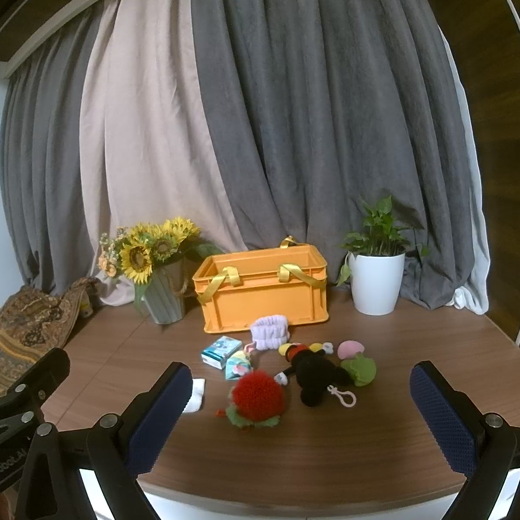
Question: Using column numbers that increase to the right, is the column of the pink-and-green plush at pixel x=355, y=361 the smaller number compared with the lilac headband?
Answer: no

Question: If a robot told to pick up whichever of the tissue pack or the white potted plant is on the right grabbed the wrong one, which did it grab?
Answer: the tissue pack

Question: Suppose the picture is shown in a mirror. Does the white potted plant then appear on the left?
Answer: yes

